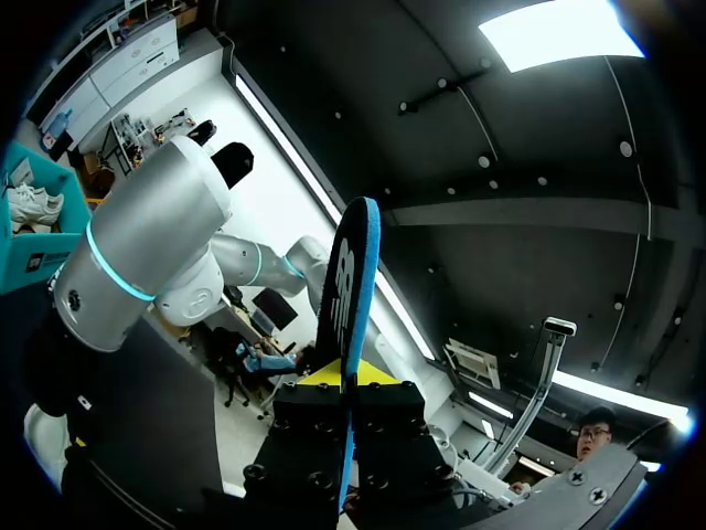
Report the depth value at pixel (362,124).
Roughly 264.7 cm.
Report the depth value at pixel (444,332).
Roughly 410.1 cm.
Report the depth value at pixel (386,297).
Roughly 385.4 cm.
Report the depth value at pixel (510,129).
Roughly 133.3 cm.
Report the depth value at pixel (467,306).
Roughly 339.7 cm.
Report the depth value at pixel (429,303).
Roughly 392.9 cm.
